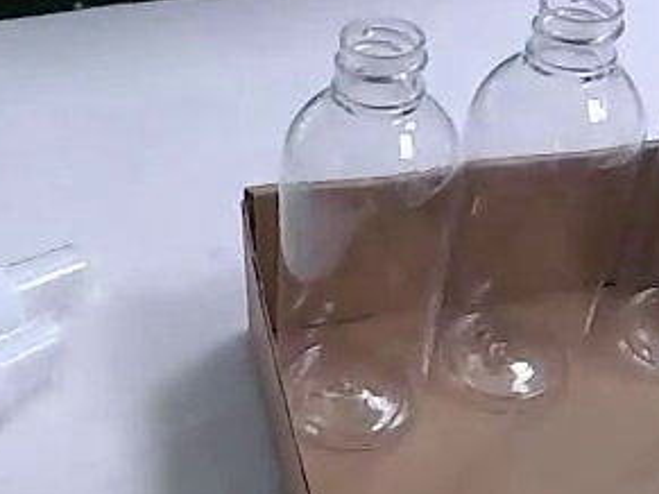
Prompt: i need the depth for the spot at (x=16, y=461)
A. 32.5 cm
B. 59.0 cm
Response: A

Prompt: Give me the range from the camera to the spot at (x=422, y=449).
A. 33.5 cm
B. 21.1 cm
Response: A

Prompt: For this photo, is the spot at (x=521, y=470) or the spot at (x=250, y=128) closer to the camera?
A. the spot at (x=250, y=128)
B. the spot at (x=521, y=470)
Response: B

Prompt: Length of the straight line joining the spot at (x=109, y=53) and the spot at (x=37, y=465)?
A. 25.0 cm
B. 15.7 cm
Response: A

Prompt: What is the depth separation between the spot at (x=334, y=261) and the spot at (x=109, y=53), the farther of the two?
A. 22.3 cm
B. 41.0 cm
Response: A

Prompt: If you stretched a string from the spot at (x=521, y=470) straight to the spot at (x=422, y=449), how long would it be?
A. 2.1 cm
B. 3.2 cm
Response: B

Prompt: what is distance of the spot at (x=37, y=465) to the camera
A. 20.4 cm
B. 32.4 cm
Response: B

